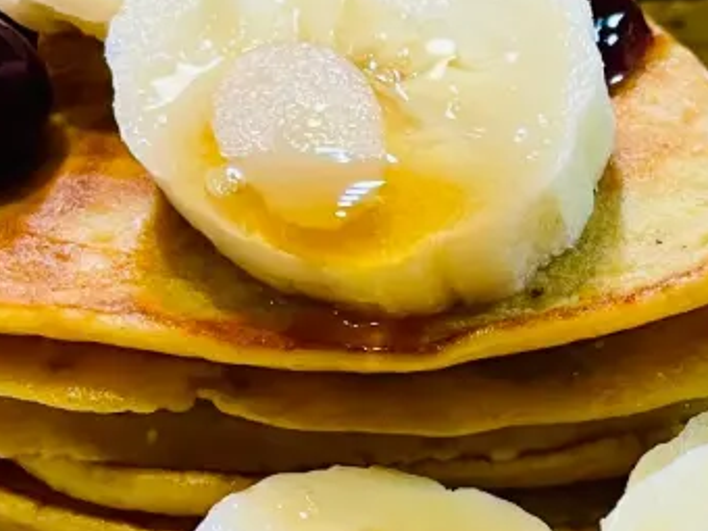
**What's the camera depth reading for point (696, 511)? Reply in plain English.**
164 mm.

**Does the thin pancake at (200, 305) sit beyond the 100 mm mark from the camera?**
Yes.

**Checking: how far is the stack of pancake at (194, 361) from my camera right now? Reply in plain English.**
Roughly 179 mm from the viewpoint.

**Checking: how far is the stack of pancake at (194, 361) from the thin pancake at (200, 305)? Reply in plain English.**
5 mm or so.

**Please tell me the depth of the banana slice with honey at (371, 98) as seen from the camera. Reply in plain English.**
Roughly 171 mm from the viewpoint.

**Tell me the distance from the viewpoint to point (184, 67). Reply in plain English.**
It's roughly 175 mm from the lens.

